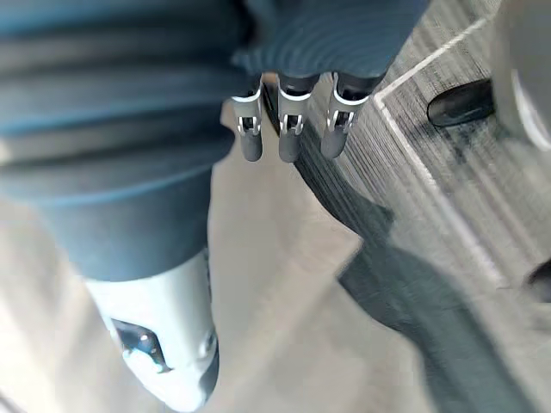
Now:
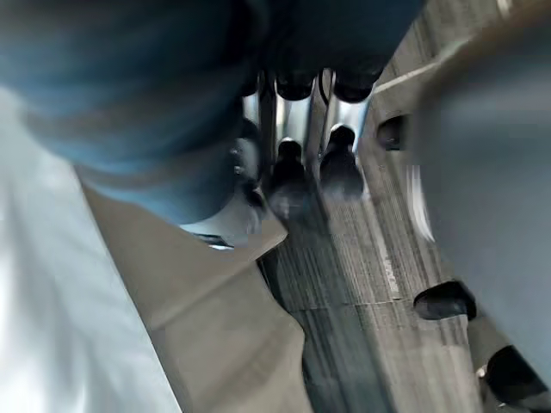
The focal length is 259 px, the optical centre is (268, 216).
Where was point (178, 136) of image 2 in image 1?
on the gripper
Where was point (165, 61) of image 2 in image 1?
on the gripper
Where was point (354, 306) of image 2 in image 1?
[452, 297]
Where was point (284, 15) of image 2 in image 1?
on the gripper
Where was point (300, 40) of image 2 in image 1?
on the gripper
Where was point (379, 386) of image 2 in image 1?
[505, 388]
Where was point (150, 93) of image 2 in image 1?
on the gripper
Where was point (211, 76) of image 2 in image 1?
on the gripper
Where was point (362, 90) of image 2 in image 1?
on the gripper
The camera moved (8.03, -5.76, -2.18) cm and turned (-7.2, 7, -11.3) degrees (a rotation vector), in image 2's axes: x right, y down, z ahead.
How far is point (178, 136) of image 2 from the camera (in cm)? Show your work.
In image 1: it moves with the camera, so can't triangulate
Estimated depth ≈ 5.3 cm
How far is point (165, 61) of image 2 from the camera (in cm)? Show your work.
In image 1: it moves with the camera, so can't triangulate
Estimated depth ≈ 4.2 cm
